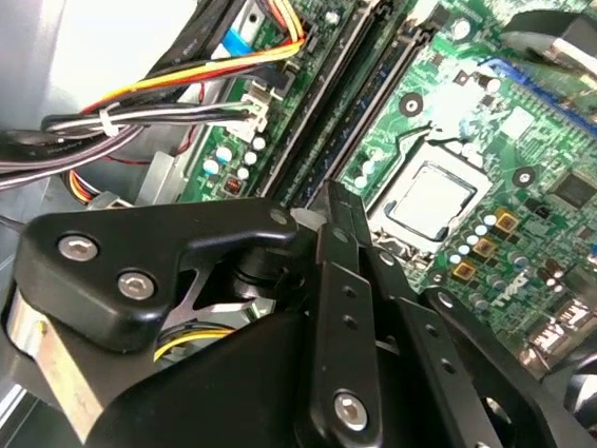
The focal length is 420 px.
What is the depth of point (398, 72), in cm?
19.3
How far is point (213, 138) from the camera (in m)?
0.215
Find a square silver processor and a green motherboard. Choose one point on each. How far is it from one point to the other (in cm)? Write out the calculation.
Square silver processor: at (439, 189), depth ≈ 22.2 cm
Green motherboard: at (528, 184), depth ≈ 22.5 cm
Gap in the image plane ≈ 5.0 cm
Depth gap = 22.5 − 22.2 = 0.3 cm
Total distance = √(gap in the image plane² + depth gap²) = √(5.0² + 0.3²) = 5.0 cm
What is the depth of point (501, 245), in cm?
24.5
